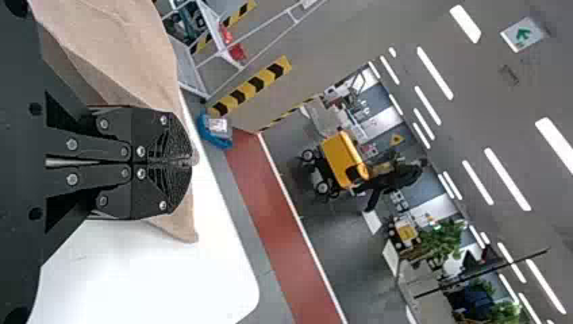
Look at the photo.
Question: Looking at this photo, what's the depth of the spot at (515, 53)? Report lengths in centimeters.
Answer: Somewhere near 301.9 cm.

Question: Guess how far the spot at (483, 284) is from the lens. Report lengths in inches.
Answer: About 444.9 in from the camera.

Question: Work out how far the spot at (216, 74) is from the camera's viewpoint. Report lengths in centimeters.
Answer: The camera is 244.6 cm from the spot at (216, 74).

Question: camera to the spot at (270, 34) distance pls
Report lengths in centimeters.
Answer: It's 231.7 cm away.

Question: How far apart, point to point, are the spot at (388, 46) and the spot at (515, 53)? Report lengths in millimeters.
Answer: 1478 mm

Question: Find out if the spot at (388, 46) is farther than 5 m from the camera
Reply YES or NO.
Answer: NO

